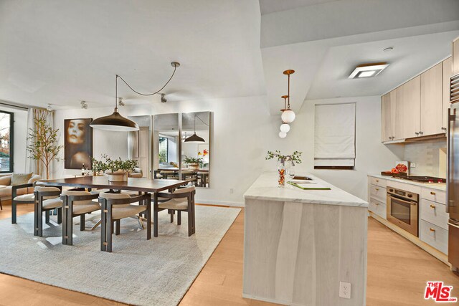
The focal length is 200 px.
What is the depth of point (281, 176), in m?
2.15
